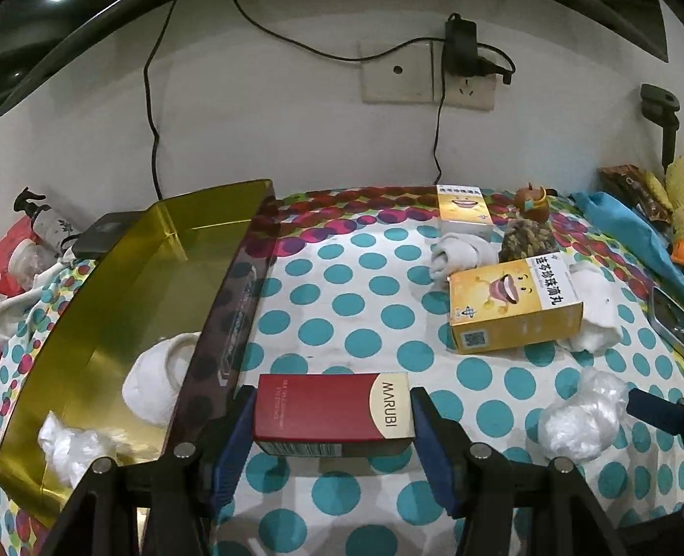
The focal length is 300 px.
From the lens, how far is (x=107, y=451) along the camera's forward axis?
0.101 m

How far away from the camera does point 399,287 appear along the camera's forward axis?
23.5 cm

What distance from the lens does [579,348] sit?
15.9 cm

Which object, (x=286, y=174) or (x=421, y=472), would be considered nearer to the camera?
(x=421, y=472)

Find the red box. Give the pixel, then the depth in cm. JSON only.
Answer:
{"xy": [333, 415], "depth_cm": 10.1}

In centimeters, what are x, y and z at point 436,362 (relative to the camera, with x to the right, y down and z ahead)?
(6.0, 5.3, 17.9)

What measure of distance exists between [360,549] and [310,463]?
55mm

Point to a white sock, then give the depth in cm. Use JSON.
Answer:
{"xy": [157, 379], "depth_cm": 12.0}

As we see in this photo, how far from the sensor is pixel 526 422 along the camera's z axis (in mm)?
138

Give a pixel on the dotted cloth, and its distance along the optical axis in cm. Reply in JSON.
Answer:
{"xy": [362, 296], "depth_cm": 23.0}

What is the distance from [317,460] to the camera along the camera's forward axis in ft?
0.447

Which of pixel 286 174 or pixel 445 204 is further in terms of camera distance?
pixel 286 174

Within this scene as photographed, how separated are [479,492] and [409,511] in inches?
3.31

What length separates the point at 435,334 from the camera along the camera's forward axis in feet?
0.643

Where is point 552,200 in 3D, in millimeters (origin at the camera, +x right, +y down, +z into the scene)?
(318, -126, 362)

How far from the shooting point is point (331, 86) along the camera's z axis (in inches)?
12.11

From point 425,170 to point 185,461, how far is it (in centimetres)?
40.3

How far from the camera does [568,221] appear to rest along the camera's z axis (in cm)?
31.3

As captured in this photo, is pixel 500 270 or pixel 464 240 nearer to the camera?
pixel 500 270

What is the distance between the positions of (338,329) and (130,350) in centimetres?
17.1
